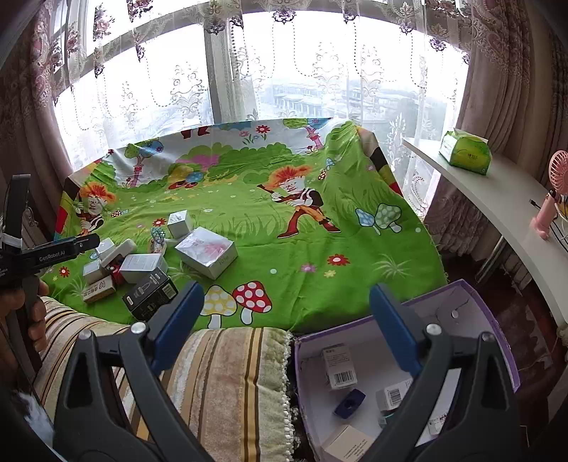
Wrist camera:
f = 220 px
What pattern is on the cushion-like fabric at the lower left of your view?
Stripes
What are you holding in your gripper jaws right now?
Nothing
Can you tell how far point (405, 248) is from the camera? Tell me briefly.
From the lens, point (405, 248) is about 343mm away.
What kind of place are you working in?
A room beside large curtained windows
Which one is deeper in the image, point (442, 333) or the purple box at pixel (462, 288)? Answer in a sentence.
Between the purple box at pixel (462, 288) and point (442, 333), the more distant from the lens is the purple box at pixel (462, 288).
